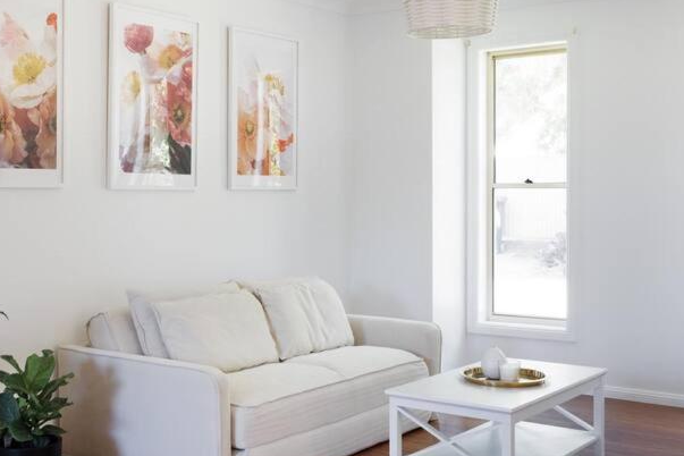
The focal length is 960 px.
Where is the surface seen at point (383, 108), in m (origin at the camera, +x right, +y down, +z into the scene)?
(0.28, -0.80, 6.43)

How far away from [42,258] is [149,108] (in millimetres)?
1012

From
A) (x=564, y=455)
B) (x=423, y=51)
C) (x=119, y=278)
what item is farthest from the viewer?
(x=423, y=51)

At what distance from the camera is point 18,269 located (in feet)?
14.3

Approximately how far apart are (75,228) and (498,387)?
2.14m

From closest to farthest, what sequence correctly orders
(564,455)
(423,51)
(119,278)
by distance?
(564,455)
(119,278)
(423,51)

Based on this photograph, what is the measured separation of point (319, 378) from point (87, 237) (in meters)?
1.33

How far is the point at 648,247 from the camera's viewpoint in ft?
19.3

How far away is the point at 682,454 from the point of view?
475cm

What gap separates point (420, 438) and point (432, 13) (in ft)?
7.32

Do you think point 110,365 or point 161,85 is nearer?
point 110,365

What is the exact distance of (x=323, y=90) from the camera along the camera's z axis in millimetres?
6358

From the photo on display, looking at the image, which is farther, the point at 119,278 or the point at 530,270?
the point at 530,270

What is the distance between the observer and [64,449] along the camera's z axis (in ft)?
14.7

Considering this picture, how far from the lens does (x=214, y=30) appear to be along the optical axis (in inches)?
212

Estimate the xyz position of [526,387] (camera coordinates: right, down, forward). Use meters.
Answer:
(0.77, 0.66, 4.05)

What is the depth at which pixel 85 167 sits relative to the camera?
4662 millimetres

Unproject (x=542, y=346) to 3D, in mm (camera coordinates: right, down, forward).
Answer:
(1290, 762, 6276)

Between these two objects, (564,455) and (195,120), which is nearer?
(564,455)

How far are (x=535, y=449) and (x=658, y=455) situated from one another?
34.9 inches

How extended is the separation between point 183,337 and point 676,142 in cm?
319

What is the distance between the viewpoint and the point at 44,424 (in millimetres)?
3956

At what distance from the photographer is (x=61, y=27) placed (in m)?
4.50
